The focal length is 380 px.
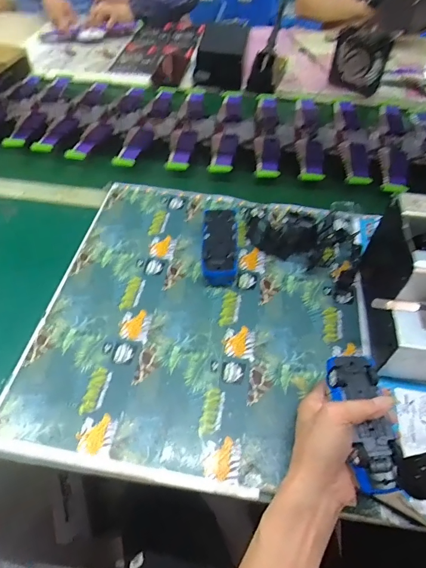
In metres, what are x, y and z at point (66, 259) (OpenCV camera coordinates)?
(-0.224, -0.038, 0.573)

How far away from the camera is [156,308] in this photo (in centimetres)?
52.7

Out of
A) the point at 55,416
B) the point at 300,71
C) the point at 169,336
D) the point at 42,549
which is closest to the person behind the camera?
the point at 55,416

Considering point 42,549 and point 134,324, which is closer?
point 134,324

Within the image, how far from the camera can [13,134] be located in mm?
748

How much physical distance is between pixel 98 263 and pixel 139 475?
308mm

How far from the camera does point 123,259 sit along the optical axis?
577 mm

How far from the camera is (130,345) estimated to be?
48.8 cm

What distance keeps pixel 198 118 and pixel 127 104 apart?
16.8 centimetres

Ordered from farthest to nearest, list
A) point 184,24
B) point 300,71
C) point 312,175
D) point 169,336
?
point 184,24
point 300,71
point 312,175
point 169,336

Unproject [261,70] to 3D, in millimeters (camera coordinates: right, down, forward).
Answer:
(116, -517, 908)

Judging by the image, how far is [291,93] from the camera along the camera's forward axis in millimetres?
920

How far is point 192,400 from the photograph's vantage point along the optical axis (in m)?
0.445

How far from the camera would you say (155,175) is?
771 mm

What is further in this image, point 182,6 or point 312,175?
point 182,6

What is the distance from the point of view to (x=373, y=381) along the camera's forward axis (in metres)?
0.394

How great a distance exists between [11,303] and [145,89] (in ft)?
2.017

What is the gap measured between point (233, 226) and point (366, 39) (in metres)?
0.683

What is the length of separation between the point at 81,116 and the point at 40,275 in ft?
1.396

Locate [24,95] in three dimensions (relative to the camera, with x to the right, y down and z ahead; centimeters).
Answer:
(-42.6, -42.6, 84.7)

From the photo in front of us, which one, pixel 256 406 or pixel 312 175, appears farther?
pixel 312 175

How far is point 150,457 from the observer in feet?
1.334

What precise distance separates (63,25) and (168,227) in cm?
91.2
